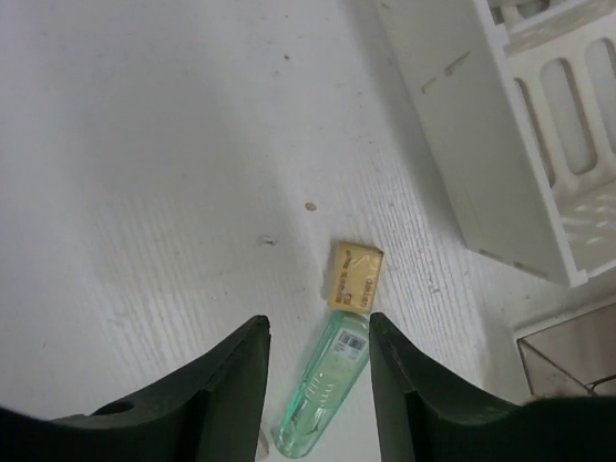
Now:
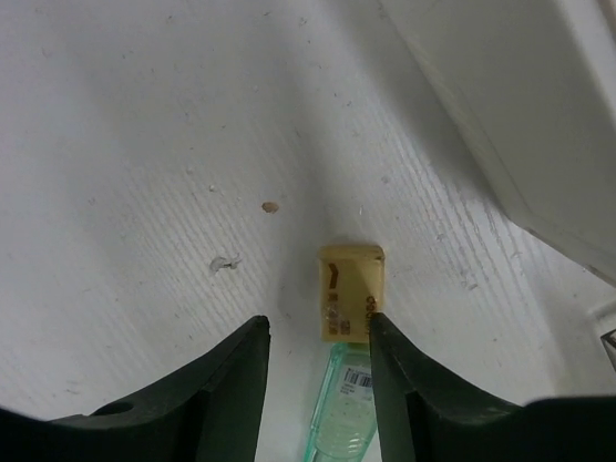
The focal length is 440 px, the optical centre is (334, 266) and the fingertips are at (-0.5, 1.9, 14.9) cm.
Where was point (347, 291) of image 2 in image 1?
[354, 272]
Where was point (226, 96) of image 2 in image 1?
[300, 128]
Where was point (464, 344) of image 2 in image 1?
[424, 333]
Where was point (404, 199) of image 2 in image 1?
[401, 220]
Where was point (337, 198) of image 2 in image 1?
[357, 210]
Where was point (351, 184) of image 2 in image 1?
[368, 202]
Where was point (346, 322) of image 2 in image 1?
[348, 295]
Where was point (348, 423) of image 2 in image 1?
[333, 376]
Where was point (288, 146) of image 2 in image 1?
[332, 169]
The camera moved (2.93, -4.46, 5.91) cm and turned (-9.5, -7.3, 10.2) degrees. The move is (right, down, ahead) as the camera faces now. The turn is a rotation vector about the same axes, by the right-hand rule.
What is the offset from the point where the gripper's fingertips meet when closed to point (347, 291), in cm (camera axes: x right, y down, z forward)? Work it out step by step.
Match in image 1: (354, 272)
Lens distortion: small
Without the rotation = (354, 272) rotated by (9.5, 7.3, -10.2) degrees = (405, 190)
Shift in y = 190 − 291 = -101 px
Pixels from centre = 190 − 266 = -76 px
Depth = (focal length × move down − pixels from centre × move ahead) / shift = (440 × (-4.46) − (-76) × 5.91) / (-101) = (-1962.4 − (-449.16)) / (-101) = -1513.24 / (-101) = 15.0 cm
Right of the camera = (x − centre x) × depth / focal length = (347 − 334) × 15.0 / 440 = 0.4 cm
Down from the camera = (y − centre y) × depth / focal length = (291 − 266) × 15.0 / 440 = 0.9 cm
Offset = (right, down, depth) − fingertips = (0.4, 0.9, 15.0) − (-0.5, 1.9, 14.9) = (0.9, -1.0, 0.1) cm
Is that point where the fingertips would close? maybe
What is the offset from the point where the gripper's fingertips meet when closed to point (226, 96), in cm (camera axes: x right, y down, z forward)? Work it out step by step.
Match in image 1: (300, 128)
Lens distortion: small
Without the rotation = (300, 128) rotated by (9.5, 7.3, -10.2) degrees = (323, 48)
Shift in x = 323 − 226 = 97 px
Pixels from centre = 323 − 334 = -11 px
Depth = (focal length × move right − pixels from centre × move ahead) / shift = (440 × 2.93 − (-11) × 5.91) / 97 = (1289.2 − (-65.01)) / 97 = 1354.21 / 97 = 14.0 cm
Right of the camera = (x − centre x) × depth / focal length = (226 − 334) × 14.0 / 440 = -3.4 cm
Down from the camera = (y − centre y) × depth / focal length = (96 − 266) × 14.0 / 440 = -5.4 cm
Offset = (right, down, depth) − fingertips = (-3.4, -5.4, 14.0) − (-0.5, 1.9, 14.9) = (-2.9, -7.3, -0.9) cm
Is that point where the fingertips would close? no
